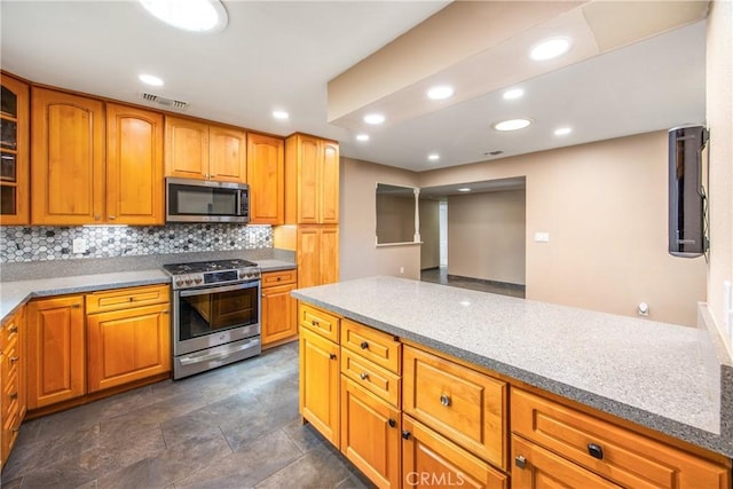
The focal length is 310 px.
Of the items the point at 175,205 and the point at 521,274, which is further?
the point at 521,274

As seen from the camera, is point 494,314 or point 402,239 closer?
point 494,314

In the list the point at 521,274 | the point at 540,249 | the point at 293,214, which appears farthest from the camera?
the point at 521,274

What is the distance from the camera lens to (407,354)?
1.32 metres

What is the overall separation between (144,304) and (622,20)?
3364 millimetres

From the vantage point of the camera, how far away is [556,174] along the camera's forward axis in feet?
13.7

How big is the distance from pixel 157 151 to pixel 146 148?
0.28 ft

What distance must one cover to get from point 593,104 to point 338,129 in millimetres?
2359

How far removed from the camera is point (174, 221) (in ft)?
9.46

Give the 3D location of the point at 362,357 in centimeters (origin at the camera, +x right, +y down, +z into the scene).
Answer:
(-2, 56, 153)

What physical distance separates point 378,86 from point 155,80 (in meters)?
1.69

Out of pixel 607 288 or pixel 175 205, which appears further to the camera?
pixel 607 288

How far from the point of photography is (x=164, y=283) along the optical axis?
263cm

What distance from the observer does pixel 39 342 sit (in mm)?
2127

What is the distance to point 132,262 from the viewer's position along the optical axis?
2.93 meters

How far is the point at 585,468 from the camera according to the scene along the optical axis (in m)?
0.85

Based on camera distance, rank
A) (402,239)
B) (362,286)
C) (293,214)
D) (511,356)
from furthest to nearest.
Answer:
1. (402,239)
2. (293,214)
3. (362,286)
4. (511,356)

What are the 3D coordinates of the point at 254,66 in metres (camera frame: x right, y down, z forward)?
(-0.75, -1.19, 2.09)

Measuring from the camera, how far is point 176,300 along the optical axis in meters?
2.62

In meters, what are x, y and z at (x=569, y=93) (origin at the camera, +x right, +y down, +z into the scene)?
(1.55, -1.15, 2.38)

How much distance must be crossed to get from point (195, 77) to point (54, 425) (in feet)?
8.43

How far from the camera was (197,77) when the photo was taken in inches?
87.7

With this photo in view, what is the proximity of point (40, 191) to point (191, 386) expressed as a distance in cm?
187
